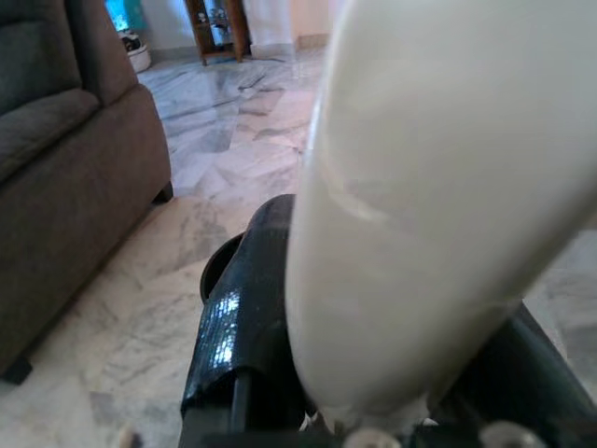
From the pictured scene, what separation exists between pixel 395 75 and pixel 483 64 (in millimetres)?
12

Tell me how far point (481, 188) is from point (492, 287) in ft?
0.05

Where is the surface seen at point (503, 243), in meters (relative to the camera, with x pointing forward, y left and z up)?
(0.057, -0.030, -0.004)

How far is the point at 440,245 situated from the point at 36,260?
1.11 meters

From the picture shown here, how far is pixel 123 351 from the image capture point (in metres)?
1.01

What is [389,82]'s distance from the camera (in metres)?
0.06

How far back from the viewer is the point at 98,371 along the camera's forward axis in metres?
0.98

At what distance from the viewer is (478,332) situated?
0.215 ft

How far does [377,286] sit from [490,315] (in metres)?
0.02

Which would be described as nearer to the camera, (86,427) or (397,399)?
(397,399)

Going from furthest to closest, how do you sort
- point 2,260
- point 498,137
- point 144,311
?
point 144,311 → point 2,260 → point 498,137

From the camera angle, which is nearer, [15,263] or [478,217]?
[478,217]

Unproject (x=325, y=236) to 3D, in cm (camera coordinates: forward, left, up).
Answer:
(6.5, -0.4, -0.3)

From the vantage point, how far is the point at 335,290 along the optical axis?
0.07m

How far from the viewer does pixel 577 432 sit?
8.1 cm

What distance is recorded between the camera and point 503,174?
54 mm

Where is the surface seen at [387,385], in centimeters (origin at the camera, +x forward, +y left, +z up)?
(6.8, -1.6, -3.0)

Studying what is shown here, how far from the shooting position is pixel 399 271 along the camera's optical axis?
61mm

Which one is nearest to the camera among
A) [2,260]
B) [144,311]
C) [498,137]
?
[498,137]

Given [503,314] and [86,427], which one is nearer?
[503,314]

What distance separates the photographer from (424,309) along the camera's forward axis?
0.06m
